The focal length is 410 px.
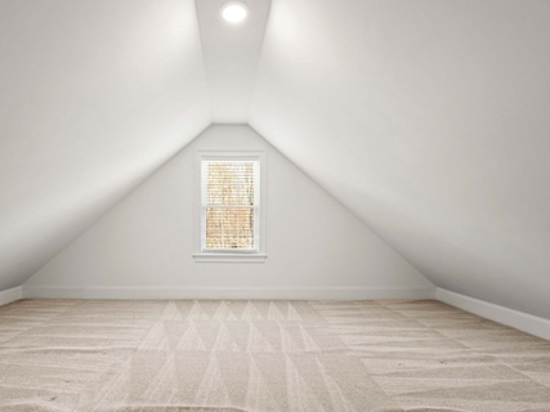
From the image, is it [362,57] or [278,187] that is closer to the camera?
[362,57]

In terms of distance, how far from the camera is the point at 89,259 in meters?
5.37

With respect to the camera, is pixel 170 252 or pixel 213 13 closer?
pixel 213 13

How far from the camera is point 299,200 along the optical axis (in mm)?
5787

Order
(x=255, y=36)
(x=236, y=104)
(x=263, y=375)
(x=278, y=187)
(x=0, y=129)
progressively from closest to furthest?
(x=0, y=129) → (x=263, y=375) → (x=255, y=36) → (x=236, y=104) → (x=278, y=187)

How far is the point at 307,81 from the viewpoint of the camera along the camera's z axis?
326 cm

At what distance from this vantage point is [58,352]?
2.94m

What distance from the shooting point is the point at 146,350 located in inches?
121

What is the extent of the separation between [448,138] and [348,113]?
2.76ft

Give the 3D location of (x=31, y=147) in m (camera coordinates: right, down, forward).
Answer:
(-1.60, -0.39, 2.55)

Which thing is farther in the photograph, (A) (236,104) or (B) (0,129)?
(A) (236,104)

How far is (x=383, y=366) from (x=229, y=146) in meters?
3.73

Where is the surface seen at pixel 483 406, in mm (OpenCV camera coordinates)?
(1114, 1084, 2293)

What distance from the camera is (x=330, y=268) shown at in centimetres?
575

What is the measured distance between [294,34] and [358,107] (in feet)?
2.22

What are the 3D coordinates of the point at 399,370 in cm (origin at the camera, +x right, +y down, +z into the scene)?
(85, 113, 287)

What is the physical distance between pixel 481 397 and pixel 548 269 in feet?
3.78

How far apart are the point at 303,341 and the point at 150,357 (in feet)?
4.32

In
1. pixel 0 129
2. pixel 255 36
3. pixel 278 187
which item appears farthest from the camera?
pixel 278 187

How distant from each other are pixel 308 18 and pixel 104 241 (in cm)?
417

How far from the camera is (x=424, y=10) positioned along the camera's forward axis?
1.91 meters

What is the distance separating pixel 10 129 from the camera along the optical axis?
2227mm

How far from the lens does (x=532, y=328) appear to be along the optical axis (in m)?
4.02
